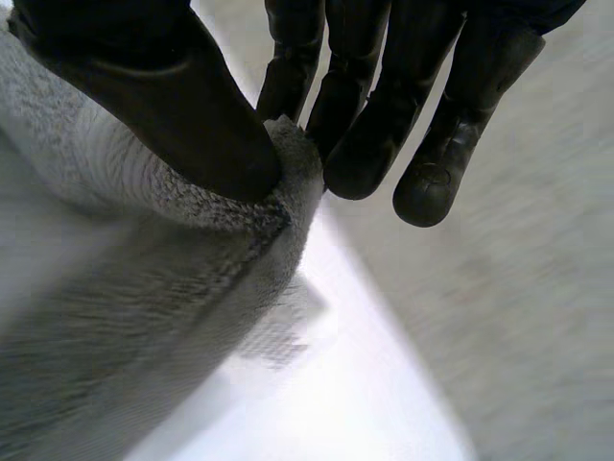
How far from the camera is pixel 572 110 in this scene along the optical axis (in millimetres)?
460

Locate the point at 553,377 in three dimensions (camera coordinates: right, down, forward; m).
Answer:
(0.340, 0.205, 0.510)

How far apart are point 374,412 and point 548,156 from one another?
1.314ft

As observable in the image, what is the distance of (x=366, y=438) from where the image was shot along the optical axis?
468mm

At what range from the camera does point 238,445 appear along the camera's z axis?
367 mm

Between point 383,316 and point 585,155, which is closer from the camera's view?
point 585,155

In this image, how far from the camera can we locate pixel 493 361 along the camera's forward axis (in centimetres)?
54.5

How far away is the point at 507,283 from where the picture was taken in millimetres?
522

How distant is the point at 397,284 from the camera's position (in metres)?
0.600

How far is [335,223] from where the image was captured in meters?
0.637

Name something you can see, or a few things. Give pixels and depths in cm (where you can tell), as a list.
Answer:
- towel (144, 327)
- table (365, 393): 50.2 cm

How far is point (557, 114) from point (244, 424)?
1.692 ft

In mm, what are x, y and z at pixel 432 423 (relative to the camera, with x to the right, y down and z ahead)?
(191, 290, 556)

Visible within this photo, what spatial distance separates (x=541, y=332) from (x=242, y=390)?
1.331ft

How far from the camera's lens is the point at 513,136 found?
1.621 feet

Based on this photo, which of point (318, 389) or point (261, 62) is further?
point (261, 62)

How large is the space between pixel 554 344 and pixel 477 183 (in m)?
0.239
